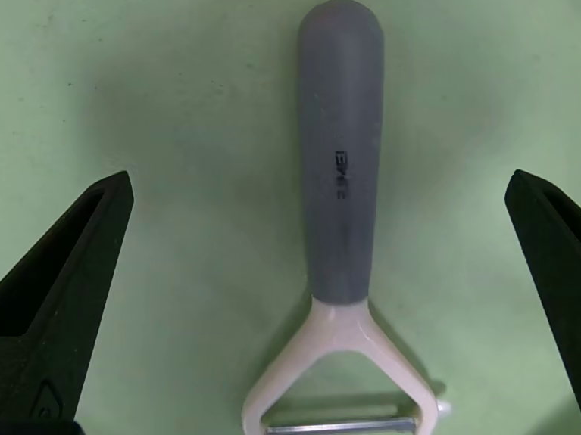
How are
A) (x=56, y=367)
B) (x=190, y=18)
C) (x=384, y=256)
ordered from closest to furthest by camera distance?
(x=56, y=367), (x=190, y=18), (x=384, y=256)

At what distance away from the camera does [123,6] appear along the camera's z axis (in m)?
0.14

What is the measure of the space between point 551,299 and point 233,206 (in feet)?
0.30

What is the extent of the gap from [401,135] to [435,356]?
80mm

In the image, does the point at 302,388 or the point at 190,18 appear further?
the point at 302,388

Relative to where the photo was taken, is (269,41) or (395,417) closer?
(269,41)

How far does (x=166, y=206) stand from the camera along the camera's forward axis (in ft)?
0.51

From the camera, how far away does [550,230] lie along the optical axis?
0.11 metres

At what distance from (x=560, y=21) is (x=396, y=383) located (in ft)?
0.42

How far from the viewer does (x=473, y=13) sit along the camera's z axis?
0.15 meters

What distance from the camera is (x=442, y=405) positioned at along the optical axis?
0.595ft

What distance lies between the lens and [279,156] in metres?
0.15

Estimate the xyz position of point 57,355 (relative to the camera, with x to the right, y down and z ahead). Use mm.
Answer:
(-39, 23, 81)

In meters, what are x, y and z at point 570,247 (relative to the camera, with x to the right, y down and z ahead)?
(0.055, 0.006, 0.099)

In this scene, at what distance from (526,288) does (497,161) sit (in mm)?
47

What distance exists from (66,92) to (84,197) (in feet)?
0.17

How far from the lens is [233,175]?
6.03 inches

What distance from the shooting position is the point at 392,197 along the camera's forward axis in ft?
0.52

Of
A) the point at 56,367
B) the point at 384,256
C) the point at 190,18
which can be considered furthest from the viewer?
the point at 384,256

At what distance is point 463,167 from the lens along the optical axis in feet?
0.52

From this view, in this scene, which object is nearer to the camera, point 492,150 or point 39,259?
point 39,259

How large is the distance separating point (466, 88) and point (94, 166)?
0.12 m

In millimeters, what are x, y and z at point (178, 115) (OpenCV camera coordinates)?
(-34, -31, 147)
